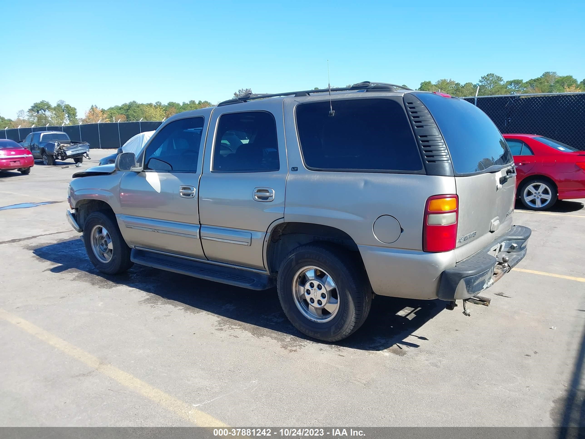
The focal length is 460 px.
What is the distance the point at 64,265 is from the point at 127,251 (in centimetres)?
137

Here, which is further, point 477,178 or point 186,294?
point 186,294

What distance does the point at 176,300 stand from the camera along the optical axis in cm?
511

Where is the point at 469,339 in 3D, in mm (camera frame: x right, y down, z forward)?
(1552, 1053, 4055)

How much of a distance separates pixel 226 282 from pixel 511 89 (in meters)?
52.7

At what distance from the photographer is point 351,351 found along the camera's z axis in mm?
3887

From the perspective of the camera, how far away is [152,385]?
3414 mm

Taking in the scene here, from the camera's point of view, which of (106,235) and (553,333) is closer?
(553,333)

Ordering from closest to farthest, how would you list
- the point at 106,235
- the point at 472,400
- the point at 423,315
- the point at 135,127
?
the point at 472,400 → the point at 423,315 → the point at 106,235 → the point at 135,127

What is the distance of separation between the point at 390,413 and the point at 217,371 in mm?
1357

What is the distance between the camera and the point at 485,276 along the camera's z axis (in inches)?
140

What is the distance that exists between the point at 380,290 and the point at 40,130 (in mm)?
48086

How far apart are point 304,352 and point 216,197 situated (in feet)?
5.56

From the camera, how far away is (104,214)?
579cm

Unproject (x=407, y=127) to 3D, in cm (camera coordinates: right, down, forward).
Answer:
(88, -70, 354)

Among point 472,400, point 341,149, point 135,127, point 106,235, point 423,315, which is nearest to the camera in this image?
point 472,400

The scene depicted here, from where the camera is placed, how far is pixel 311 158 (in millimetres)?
3988

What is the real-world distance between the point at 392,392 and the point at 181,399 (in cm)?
149

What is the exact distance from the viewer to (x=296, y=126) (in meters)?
4.12

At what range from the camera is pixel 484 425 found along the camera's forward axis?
9.48ft

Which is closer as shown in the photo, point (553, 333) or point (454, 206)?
point (454, 206)

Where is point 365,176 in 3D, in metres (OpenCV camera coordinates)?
(0.58, -0.34, 3.64)

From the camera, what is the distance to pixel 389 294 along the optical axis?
3701 mm
